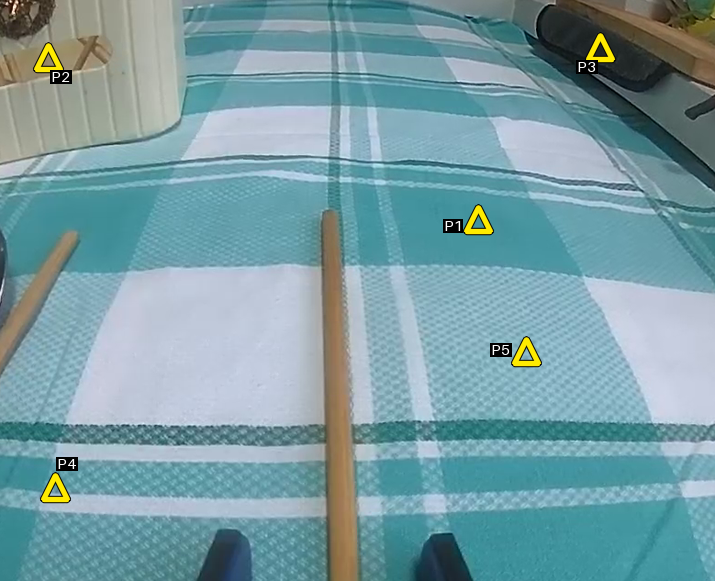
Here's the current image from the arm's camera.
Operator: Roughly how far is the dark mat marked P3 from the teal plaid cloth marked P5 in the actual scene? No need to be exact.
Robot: about 41cm
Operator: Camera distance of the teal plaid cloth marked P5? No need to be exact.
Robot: about 18cm
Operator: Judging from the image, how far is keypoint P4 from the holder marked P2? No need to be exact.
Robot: about 24cm
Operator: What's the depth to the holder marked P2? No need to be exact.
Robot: about 26cm
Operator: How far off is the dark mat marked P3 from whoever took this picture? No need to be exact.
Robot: about 46cm
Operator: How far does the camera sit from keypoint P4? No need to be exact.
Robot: about 12cm
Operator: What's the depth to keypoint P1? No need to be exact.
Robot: about 24cm
